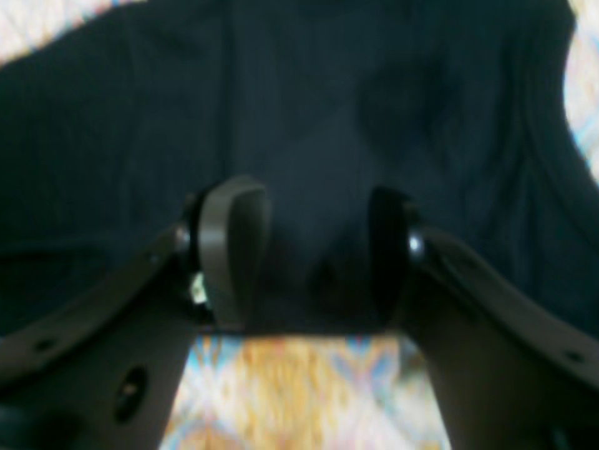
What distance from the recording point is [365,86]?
25.1 centimetres

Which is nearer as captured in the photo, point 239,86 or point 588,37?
point 588,37

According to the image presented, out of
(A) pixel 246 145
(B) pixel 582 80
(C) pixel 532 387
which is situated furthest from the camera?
(A) pixel 246 145

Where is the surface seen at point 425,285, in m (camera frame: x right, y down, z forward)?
(0.031, 0.015, 0.082)

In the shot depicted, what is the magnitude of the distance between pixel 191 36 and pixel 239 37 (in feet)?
0.181

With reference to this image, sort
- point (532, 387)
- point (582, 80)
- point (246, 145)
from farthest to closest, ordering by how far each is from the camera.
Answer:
point (246, 145), point (582, 80), point (532, 387)

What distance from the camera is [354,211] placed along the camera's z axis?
24.0 centimetres

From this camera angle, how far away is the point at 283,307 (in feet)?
0.816

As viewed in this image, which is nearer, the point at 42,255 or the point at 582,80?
the point at 582,80

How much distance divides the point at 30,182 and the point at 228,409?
0.333 metres

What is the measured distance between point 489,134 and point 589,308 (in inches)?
4.50

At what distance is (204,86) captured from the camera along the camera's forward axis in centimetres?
31.0

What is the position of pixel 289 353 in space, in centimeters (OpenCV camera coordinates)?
(-0.7, 9.1, 24.2)

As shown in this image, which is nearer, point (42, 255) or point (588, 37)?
point (588, 37)

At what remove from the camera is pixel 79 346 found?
0.056 metres

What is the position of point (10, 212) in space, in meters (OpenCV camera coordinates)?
(-0.324, -0.014, 0.387)

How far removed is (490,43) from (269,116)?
0.536 feet

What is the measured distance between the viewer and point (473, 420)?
0.229ft

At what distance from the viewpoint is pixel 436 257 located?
0.262 ft

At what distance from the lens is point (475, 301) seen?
6.6cm

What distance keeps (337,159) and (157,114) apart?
7.41 inches

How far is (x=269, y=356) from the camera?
0.812 ft

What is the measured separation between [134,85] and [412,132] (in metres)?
0.278
